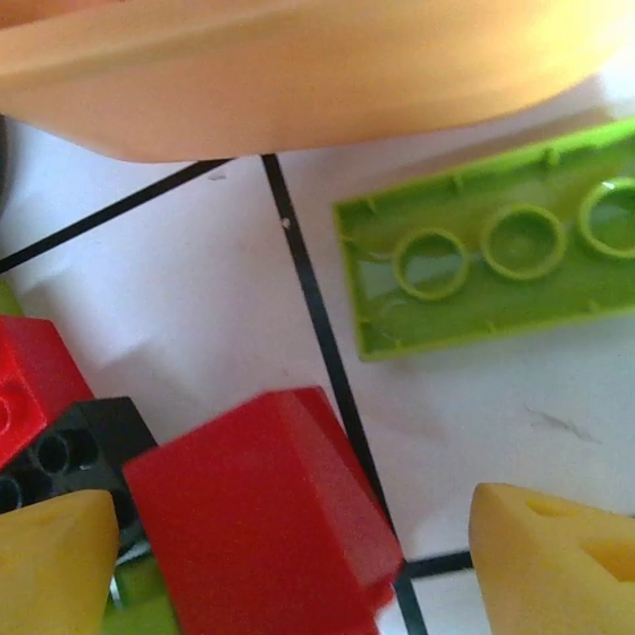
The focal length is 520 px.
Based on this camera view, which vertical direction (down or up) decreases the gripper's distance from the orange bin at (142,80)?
up
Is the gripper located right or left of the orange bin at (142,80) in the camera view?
right
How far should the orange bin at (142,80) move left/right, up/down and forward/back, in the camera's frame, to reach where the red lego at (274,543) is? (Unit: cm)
right by 1.8, then down by 6.8, then forward by 1.2
